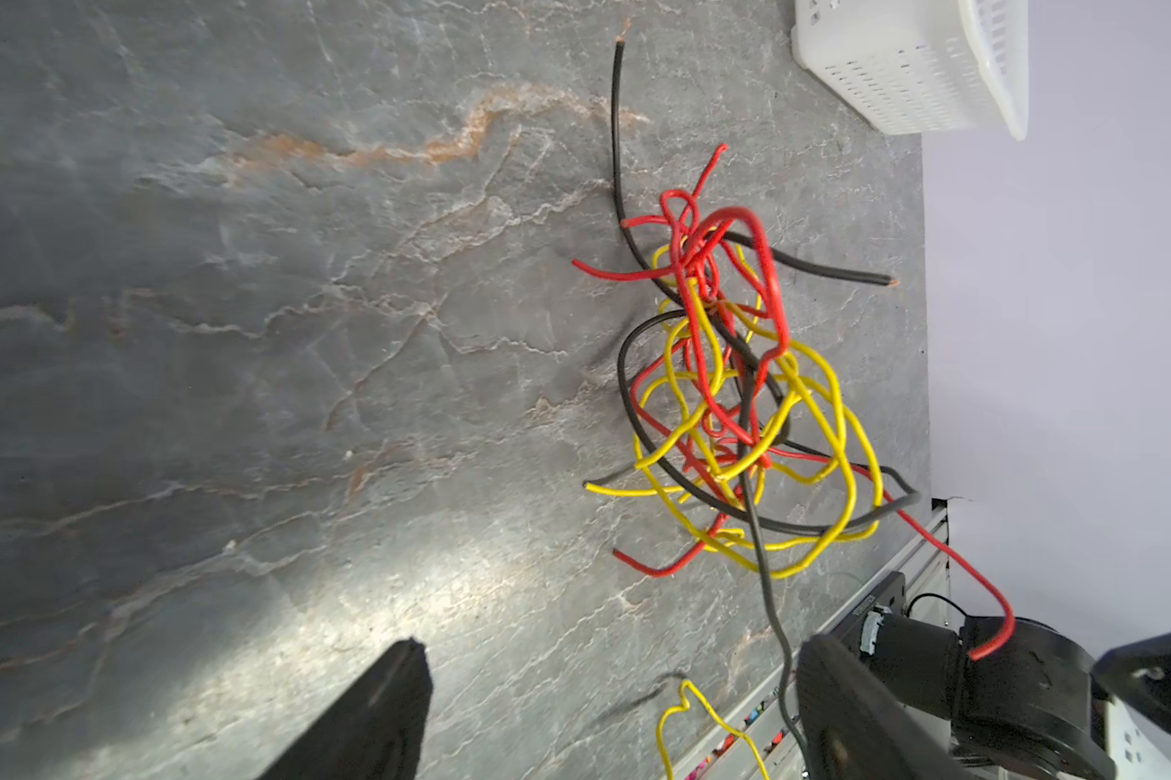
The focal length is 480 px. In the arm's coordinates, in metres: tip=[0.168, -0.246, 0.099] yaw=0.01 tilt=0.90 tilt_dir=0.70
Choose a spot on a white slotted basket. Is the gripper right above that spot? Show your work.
White slotted basket: pixel (917, 49)
Spot straight below the gripper: (416, 578)
Error right in the picture ≈ 0.264 m
Error up in the picture ≈ 0.259 m
Picture right, in the arm's axes = (cos(yaw), sin(yaw)) = (cos(0.01), sin(0.01)) = (1.000, 0.010)
Picture up, in the arm's axes = (-sin(yaw), cos(yaw)) = (-0.010, 1.000)
Move = error right * picture right + error up * picture up = 0.264 * (1.000, 0.010) + 0.259 * (-0.010, 1.000) = (0.261, 0.262) m
Goal = tip + move = (0.168, -0.246) + (0.261, 0.262) = (0.429, 0.016) m
Distance to move = sqrt(0.261^2 + 0.262^2) = 0.370 m
Lined up (within 0.02 m)? 0.370 >= 0.02, so no
